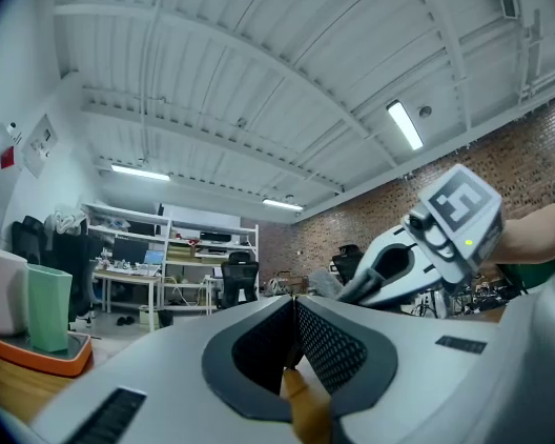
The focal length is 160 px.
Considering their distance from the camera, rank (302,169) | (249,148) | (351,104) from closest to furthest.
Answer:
(351,104) → (249,148) → (302,169)

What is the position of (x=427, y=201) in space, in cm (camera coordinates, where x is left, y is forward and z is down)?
(-16.2, 12.8, -2.2)

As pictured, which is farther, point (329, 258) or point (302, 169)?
point (329, 258)

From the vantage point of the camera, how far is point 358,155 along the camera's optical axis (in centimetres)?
269.6

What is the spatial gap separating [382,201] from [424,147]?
1437 mm

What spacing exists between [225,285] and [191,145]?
88.65 inches

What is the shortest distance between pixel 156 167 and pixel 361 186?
14.762 feet

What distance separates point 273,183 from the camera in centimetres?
363.3

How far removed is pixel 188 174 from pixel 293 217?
10.821 ft

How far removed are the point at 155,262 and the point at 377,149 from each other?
401.2 cm

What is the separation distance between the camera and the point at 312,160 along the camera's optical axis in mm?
2924

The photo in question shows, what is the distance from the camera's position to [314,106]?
1797 mm

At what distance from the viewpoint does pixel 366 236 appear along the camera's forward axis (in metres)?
3.146

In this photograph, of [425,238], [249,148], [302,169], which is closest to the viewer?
[425,238]

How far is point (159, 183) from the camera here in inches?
124.78

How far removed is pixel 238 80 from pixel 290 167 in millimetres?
1797

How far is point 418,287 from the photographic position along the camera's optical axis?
121 mm

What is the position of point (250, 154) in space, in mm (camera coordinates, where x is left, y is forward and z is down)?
(470, 2562, -1140)

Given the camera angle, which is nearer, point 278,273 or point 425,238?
point 425,238

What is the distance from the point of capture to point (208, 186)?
3463mm

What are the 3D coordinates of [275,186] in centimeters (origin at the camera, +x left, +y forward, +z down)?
(4.6, 377.1, -84.8)

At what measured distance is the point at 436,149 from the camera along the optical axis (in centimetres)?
196.7

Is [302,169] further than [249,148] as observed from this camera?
Yes
